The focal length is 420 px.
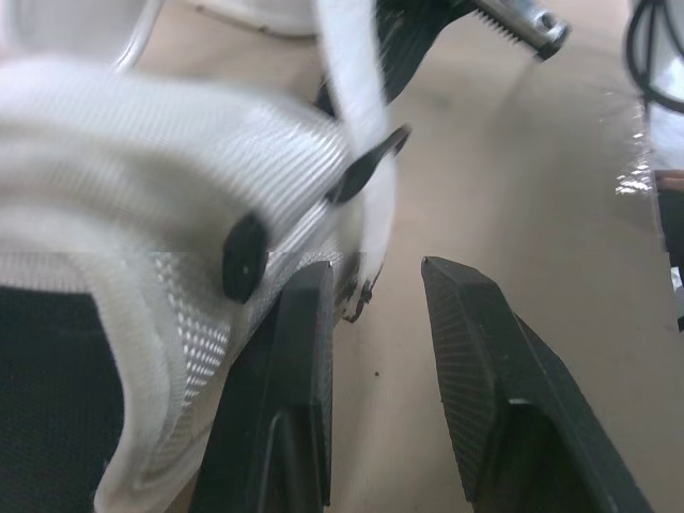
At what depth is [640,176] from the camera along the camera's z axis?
0.213 meters

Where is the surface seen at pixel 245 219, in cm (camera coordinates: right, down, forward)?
(-1.5, -0.5, 6.4)

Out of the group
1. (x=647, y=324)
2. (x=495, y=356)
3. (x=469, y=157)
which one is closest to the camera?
(x=495, y=356)

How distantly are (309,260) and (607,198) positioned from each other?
17.1cm

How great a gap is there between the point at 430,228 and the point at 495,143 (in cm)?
8.1

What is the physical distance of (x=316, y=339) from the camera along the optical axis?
0.064 m

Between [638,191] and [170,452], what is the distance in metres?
0.227

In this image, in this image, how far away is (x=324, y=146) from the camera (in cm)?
7.4

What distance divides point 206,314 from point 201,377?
1.0 centimetres

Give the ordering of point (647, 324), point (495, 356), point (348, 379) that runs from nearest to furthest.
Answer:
point (495, 356)
point (348, 379)
point (647, 324)

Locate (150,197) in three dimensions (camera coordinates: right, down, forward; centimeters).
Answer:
(-2.9, -0.9, 6.3)

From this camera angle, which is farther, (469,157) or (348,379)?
(469,157)

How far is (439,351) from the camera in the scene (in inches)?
3.39

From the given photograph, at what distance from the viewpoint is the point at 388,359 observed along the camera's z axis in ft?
0.390

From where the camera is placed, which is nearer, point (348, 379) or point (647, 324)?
point (348, 379)

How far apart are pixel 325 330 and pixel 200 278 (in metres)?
0.021

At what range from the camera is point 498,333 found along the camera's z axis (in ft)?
0.214

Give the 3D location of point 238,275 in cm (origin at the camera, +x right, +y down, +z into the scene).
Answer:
(-1.7, 0.3, 6.5)

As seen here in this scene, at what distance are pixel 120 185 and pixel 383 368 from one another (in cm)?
8.2

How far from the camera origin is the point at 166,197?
0.063 m

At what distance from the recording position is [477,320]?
6.7 centimetres

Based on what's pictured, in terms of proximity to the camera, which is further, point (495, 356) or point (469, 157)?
point (469, 157)

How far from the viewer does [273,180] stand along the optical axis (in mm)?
67
